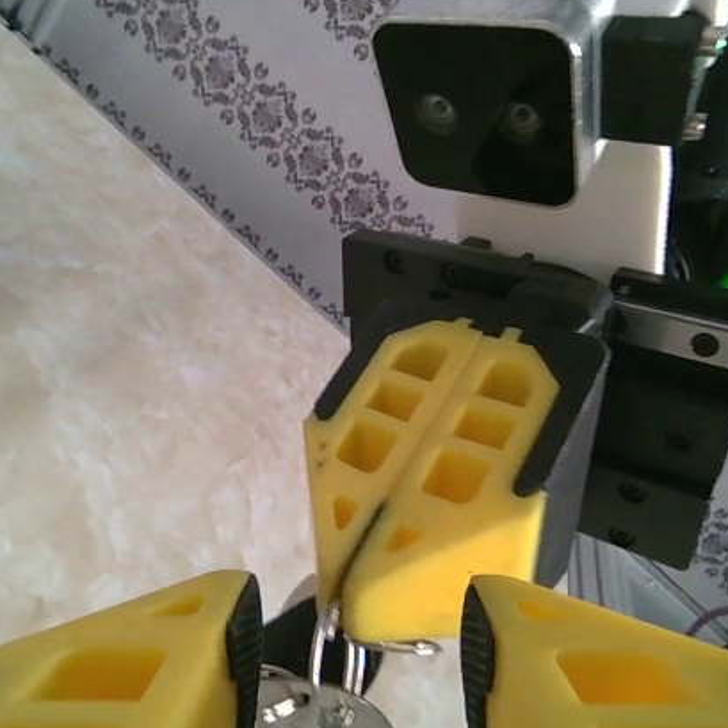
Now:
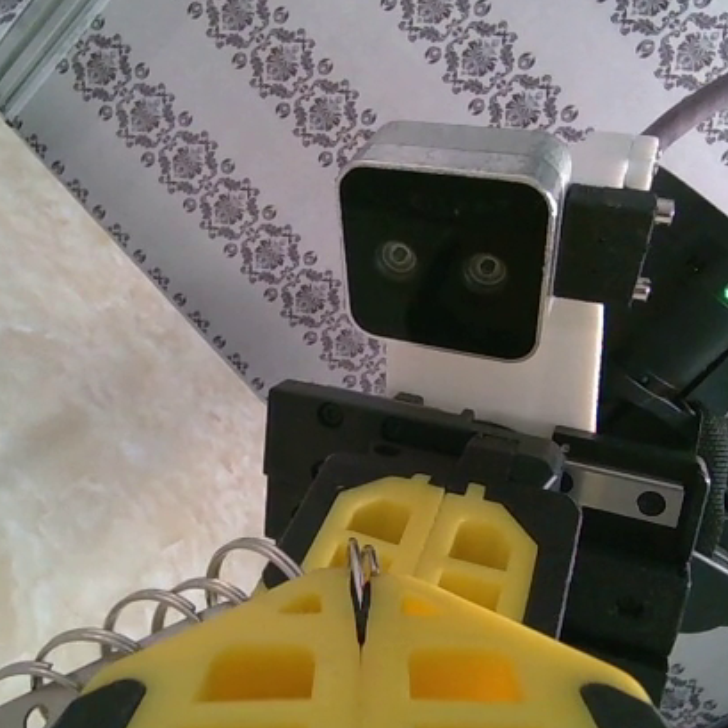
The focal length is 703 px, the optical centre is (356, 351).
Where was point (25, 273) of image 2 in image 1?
[69, 207]
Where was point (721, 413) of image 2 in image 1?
moved
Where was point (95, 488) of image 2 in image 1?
[158, 414]
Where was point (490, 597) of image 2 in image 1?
moved
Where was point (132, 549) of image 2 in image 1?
[199, 469]
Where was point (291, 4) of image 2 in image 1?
out of view
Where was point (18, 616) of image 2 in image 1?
[96, 541]
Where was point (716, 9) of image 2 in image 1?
out of view
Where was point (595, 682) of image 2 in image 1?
on the gripper
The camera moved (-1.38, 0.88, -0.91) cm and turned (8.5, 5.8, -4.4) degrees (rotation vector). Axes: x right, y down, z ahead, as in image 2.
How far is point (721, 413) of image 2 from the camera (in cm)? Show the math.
Match in image 1: it moved, so can't triangulate
Estimated depth ≈ 23.6 cm
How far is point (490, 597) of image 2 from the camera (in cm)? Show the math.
Match in image 1: it moved, so can't triangulate
Estimated depth ≈ 12.0 cm
